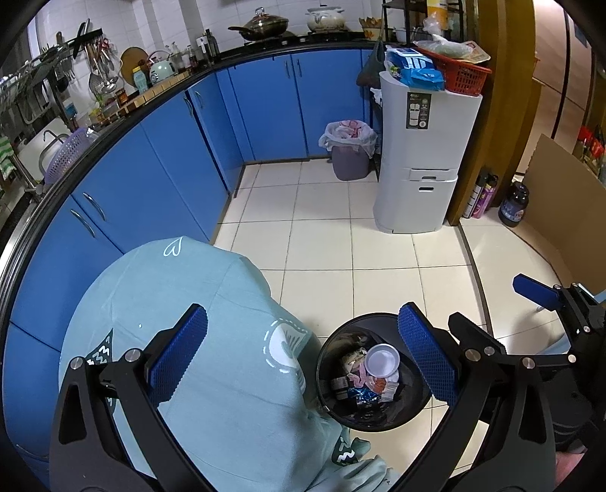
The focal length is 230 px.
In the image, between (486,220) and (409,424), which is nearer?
(409,424)

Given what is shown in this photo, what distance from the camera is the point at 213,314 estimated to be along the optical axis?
0.30 m

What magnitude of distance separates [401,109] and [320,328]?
2.724 feet

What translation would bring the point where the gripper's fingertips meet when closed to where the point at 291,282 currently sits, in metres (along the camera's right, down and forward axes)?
(-0.046, 0.132, 0.869)

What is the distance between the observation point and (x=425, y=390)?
0.34 m

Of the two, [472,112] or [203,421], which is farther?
[472,112]

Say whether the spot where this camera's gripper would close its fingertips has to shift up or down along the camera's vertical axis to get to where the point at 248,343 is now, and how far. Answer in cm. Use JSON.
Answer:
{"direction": "down", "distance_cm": 8.9}

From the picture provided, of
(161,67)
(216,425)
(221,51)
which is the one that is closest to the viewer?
(216,425)

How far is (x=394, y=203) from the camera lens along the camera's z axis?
951 millimetres

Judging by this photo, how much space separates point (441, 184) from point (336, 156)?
635 mm

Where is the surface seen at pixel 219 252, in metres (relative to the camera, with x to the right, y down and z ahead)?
(-0.136, 0.015, 0.369)

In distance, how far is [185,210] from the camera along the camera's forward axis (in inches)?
37.09

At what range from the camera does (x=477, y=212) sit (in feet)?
3.20

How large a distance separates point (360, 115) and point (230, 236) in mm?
1042

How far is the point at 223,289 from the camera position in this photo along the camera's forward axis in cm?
31.8

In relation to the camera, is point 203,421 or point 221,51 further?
point 221,51

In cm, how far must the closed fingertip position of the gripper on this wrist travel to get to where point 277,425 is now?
18.1

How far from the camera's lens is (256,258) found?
3.620 feet

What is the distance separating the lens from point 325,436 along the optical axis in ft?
0.75

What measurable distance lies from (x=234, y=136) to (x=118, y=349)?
1.43m

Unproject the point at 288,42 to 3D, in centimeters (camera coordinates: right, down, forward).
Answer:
(-8.2, -118.9, 100.0)

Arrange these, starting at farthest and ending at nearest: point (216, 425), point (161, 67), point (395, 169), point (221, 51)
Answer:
point (221, 51)
point (161, 67)
point (395, 169)
point (216, 425)

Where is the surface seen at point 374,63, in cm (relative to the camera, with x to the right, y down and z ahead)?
(36.5, -91.7, 88.7)

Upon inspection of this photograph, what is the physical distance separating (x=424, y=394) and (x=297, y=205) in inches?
43.61

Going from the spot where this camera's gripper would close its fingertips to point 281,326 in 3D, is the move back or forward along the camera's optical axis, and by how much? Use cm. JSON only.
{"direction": "forward", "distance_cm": 15.4}

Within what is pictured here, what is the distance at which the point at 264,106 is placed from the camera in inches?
48.49

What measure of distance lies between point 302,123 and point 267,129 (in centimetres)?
22.8
